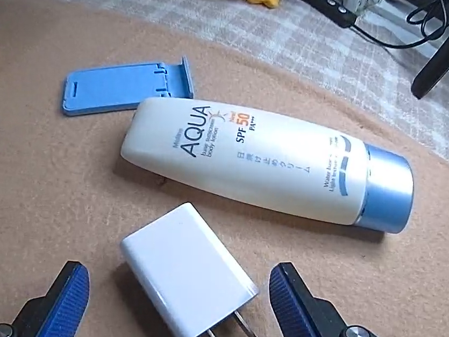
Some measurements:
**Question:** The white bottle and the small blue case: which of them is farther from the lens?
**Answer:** The small blue case is further away.

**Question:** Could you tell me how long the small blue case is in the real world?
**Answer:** It's 7.8 centimetres long.

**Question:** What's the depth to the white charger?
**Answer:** Its depth is about 11.5 centimetres.

